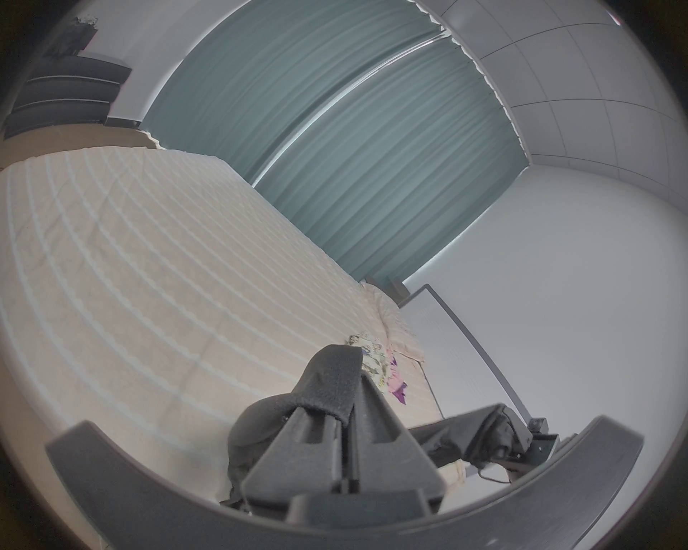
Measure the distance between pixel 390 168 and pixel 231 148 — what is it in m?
1.418

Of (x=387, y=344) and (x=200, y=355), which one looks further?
(x=387, y=344)

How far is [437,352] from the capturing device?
3.934 ft

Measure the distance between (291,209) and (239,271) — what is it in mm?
1209

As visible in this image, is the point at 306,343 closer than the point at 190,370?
No

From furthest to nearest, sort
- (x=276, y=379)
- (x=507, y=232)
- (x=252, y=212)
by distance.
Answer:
(x=507, y=232), (x=252, y=212), (x=276, y=379)

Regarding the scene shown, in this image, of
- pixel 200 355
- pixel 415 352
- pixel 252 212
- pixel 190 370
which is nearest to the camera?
pixel 190 370

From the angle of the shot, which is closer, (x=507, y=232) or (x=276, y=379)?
(x=276, y=379)

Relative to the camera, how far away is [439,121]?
1.301 meters

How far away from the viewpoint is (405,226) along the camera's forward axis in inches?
70.03

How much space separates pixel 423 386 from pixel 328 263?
106.7 centimetres

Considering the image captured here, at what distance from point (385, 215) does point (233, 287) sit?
1.537 meters

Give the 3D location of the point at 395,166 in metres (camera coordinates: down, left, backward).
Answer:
(-0.976, -0.465, -1.495)

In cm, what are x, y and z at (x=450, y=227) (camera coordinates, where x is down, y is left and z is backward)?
(-51.3, -116.2, -181.4)

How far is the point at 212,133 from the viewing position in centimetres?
117.8

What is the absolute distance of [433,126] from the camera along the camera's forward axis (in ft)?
4.351

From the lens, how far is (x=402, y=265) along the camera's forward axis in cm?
198.9

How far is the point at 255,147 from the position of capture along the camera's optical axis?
1305 millimetres

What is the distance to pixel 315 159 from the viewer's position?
142.0cm

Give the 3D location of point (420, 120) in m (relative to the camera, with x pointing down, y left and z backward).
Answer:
(-1.396, -0.690, -1.300)

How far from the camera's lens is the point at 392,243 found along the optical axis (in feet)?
6.065

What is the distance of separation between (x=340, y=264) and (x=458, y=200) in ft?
4.648

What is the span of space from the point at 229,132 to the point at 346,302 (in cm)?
172.7
